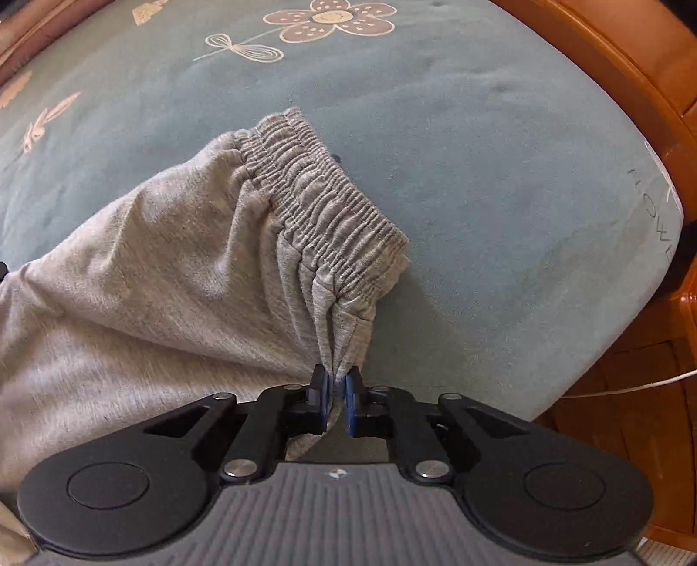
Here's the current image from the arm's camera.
<question>For this image, determine the depth of point (436, 313). Give it in centimeters. No need to be exact. Digits only.</question>
<answer>16</answer>
<question>I'm checking: point (302, 227) further than 9.2 centimeters from the camera? True or false?</question>
<answer>true</answer>
<question>What distance is point (566, 233) from the camera at in centimeters? No need to be exact. Digits only.</question>
<answer>17</answer>
<question>Depth of point (204, 207) from the viewer in centimeters? No need to be exact. Digits only.</question>
<answer>12</answer>
<question>Find the distance between point (431, 85) and the camera. Give it in centimeters. No need to be exact. Digits only.</question>
<answer>20</answer>
<question>How far do you reckon point (302, 227) is from point (219, 306) in centimeters? No need to be exact. Digits only.</question>
<answer>5</answer>
